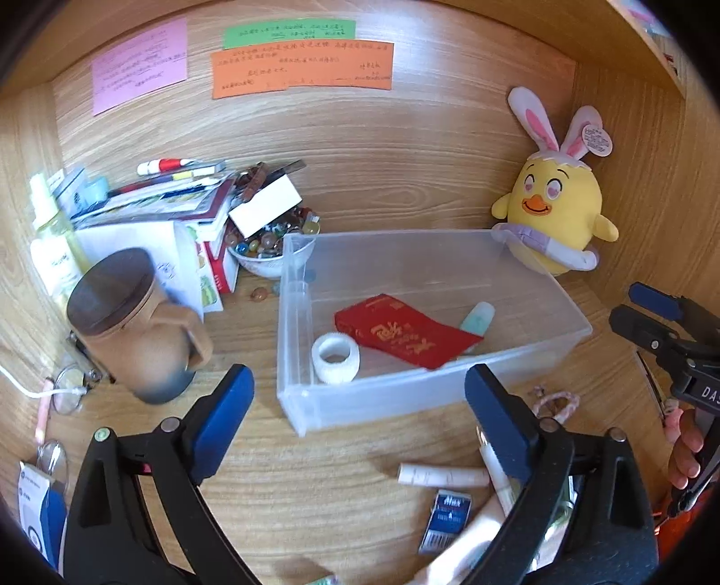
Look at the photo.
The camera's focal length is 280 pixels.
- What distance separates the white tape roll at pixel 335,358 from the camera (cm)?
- around 22.9cm
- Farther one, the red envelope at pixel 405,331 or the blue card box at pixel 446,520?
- the red envelope
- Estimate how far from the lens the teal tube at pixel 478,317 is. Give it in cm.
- around 26.3cm
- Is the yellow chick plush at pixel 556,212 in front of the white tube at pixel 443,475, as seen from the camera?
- no
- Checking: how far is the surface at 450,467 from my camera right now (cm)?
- around 16.3cm
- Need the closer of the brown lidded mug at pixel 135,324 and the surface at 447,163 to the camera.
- the brown lidded mug at pixel 135,324
